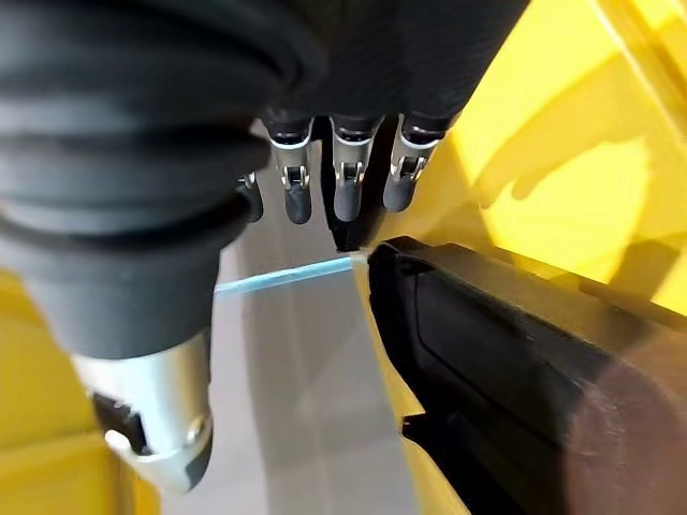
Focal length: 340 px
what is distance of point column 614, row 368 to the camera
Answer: 5.2 in
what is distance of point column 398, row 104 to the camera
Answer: 3.3 in
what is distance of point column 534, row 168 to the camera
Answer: 7.4 in
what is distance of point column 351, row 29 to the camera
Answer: 2.4 in
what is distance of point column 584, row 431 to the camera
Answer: 6.8 in
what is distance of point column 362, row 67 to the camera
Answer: 2.8 in
